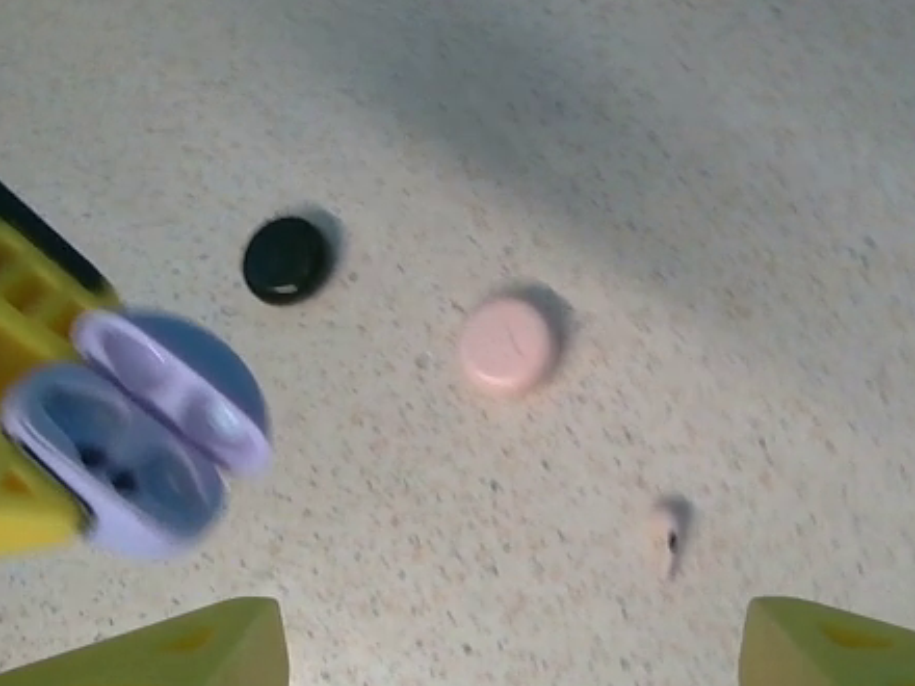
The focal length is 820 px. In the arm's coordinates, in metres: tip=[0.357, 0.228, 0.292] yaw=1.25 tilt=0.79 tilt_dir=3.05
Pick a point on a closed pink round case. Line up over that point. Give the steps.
Closed pink round case: pixel (508, 344)
Going straight down, the gripper lands at: (655, 601)
Offset right in the image ≈ -0.060 m
Offset up in the image ≈ 0.116 m
Image right, in the arm's axes = (cos(yaw), sin(yaw)) = (cos(1.25), sin(1.25)) = (0.315, 0.949)
Image up, in the arm's axes = (-sin(yaw), cos(yaw)) = (-0.949, 0.315)
Move = offset right × image right + offset up × image up = -0.060 × (0.315, 0.949) + 0.116 × (-0.949, 0.315) = (-0.129, -0.020) m
New position = tip + move = (0.357, 0.228) + (-0.129, -0.020) = (0.228, 0.208) m
Distance to move = √((-0.129)² + (-0.020)²) = 0.131 m
Lined up already (within 0.02 m)? 0.131 ≥ 0.02, so no
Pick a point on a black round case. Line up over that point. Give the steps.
Black round case: pixel (290, 258)
Going straight down, the gripper lands at: (655, 601)
Offset right in the image ≈ -0.175 m
Offset up in the image ≈ 0.173 m
Image right, in the arm's axes = (cos(yaw), sin(yaw)) = (cos(1.25), sin(1.25)) = (0.315, 0.949)
Image up, in the arm's axes = (-sin(yaw), cos(yaw)) = (-0.949, 0.315)
Move = offset right × image right + offset up × image up = -0.175 × (0.315, 0.949) + 0.173 × (-0.949, 0.315) = (-0.219, -0.112) m
New position = tip + move = (0.357, 0.228) + (-0.219, -0.112) = (0.138, 0.116) m
Distance to move = √((-0.219)² + (-0.112)²) = 0.246 m
Lined up already (within 0.02 m)? 0.246 ≥ 0.02, so no
